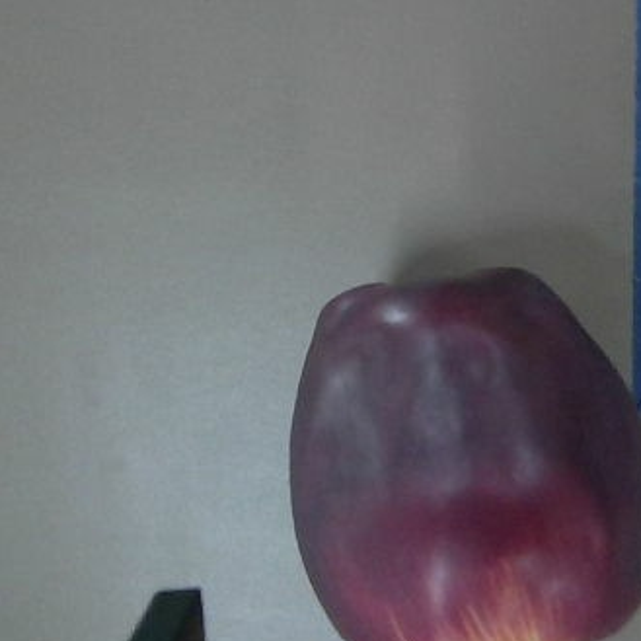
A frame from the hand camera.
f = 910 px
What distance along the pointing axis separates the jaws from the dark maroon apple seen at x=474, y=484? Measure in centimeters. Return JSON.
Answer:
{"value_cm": 2}
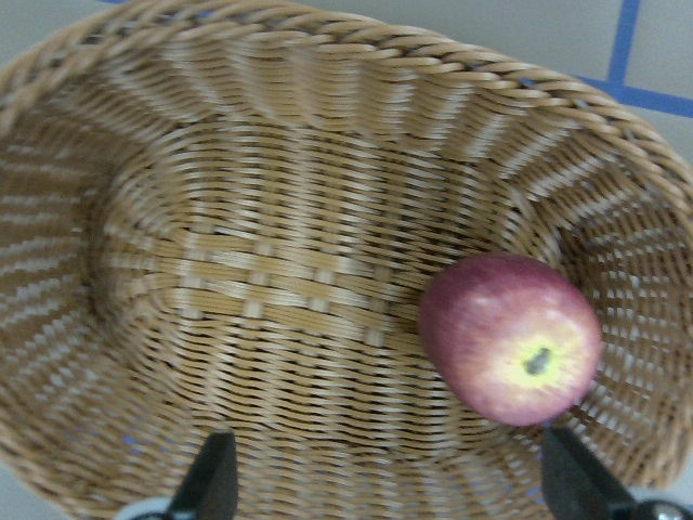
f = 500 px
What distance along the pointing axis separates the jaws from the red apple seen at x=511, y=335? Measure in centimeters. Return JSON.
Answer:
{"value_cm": 5}
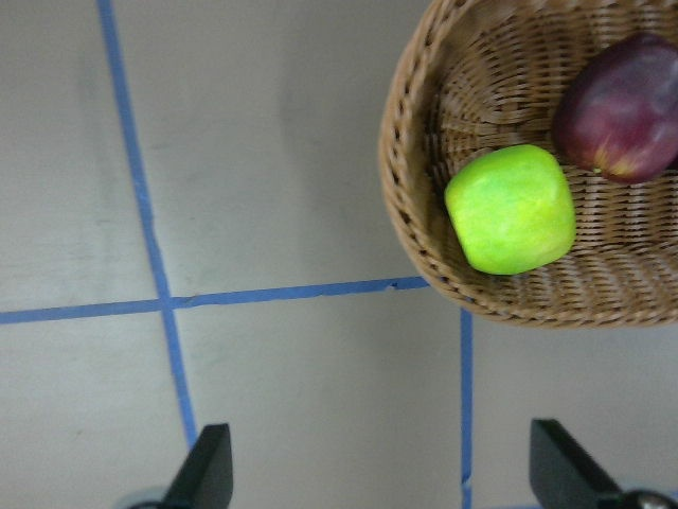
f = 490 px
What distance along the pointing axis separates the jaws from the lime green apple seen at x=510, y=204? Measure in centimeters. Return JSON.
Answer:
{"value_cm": 14}
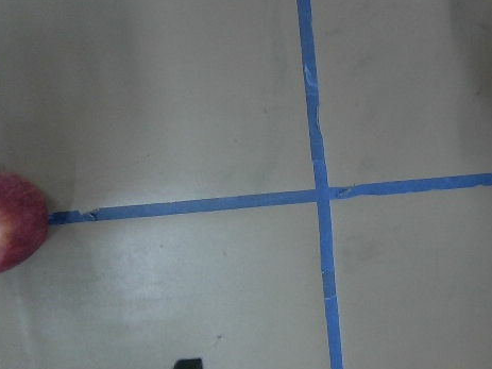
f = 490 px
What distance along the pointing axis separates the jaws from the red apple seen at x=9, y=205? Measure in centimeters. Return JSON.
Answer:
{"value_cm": 19}
